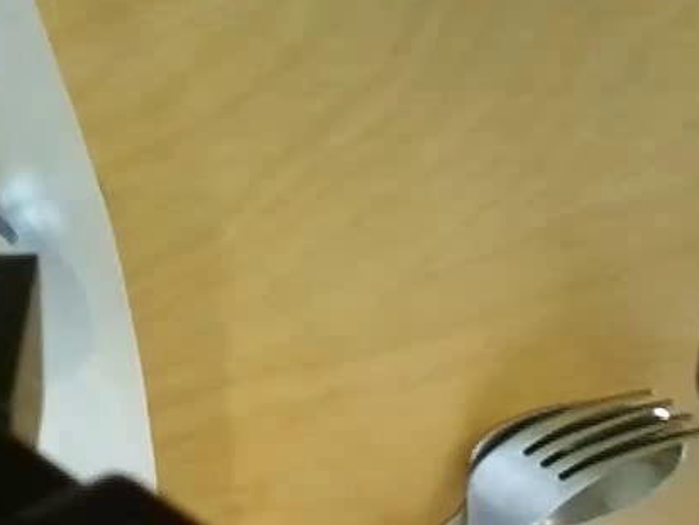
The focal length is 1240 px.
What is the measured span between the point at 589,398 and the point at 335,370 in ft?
0.23

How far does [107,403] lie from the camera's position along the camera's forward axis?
1.151 ft

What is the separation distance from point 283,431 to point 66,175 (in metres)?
0.11

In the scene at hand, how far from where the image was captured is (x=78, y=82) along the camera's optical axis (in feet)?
1.07

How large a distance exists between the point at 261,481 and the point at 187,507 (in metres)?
0.03

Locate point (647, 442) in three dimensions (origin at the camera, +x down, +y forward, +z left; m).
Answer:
(0.047, 0.353, -0.077)

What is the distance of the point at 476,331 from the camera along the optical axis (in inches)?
14.14

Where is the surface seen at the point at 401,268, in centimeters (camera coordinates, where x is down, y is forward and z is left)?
(0.1, 35.0, -1.3)

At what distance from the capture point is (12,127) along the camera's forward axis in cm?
30.9

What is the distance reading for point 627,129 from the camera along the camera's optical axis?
33.2 centimetres

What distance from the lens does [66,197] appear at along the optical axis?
1.027 feet

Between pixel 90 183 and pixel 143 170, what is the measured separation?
0.098 feet

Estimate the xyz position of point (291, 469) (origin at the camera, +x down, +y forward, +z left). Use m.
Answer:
(0.062, 0.382, 0.018)

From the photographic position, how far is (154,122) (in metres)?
0.33

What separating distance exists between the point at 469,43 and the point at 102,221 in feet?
0.34

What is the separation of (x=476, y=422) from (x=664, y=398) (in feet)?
0.17

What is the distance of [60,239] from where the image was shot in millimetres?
320

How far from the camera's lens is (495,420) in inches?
14.66
